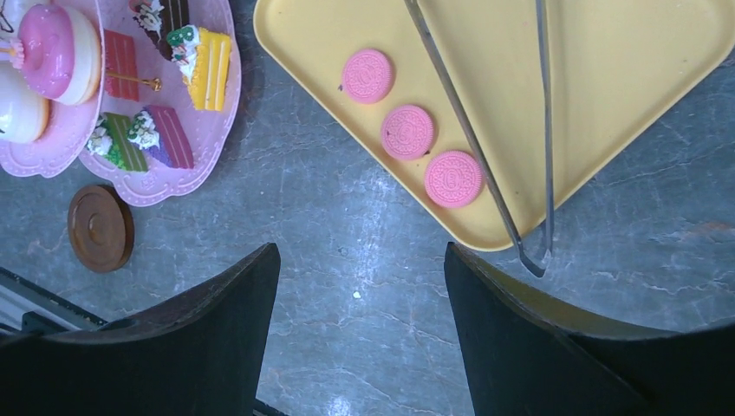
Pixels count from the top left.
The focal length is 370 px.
Q1. How far do I need to slide sideways to line up with the pink macaron at (452,178)? [centimeters]
A1. right: 7.0

Q2. In the left-right direction, how far is the yellow tray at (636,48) from the fingers? [centimeters]
A2. right: 18.1

Q3. Camera-to-pink macaron at (452,178) range? [centimeters] Number only.
A3. 28.8

Q4. Should the end effector go left or right so it's aligned with the brown saucer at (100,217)?
A4. left

Q5. With 10 centimeters more along my pointing direction, would I still be short of the brown saucer? Answer yes or no.
A5. yes

Q6. What's the remaining forward stroke to the yellow tray? [centimeters] Number only.
A6. 15.2

